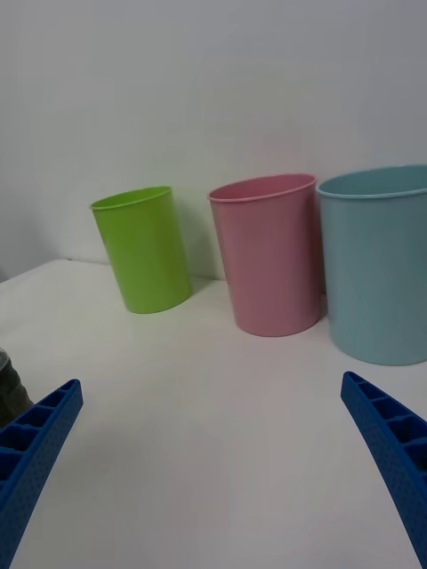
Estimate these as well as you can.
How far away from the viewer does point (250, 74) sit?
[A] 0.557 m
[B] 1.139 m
A
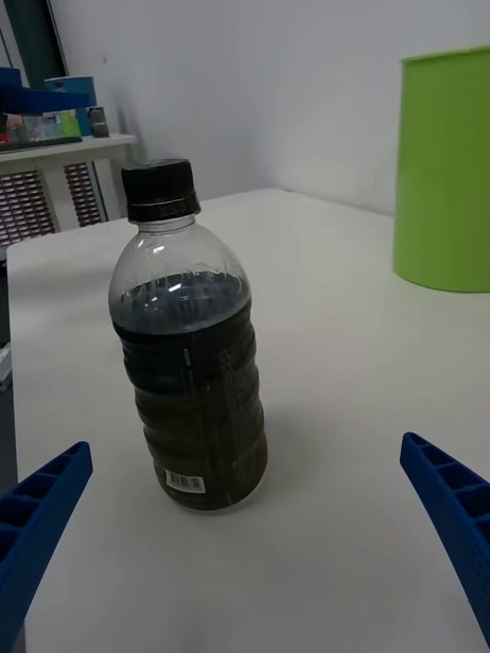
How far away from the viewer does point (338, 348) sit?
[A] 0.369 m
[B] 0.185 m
A
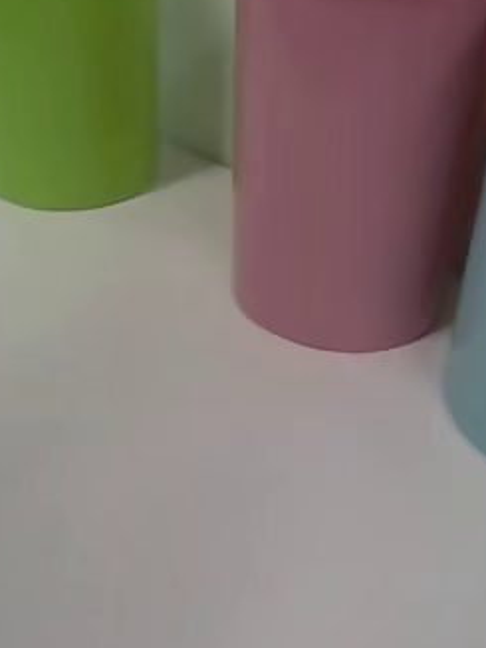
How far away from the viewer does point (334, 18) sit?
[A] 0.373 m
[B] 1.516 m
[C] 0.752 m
A
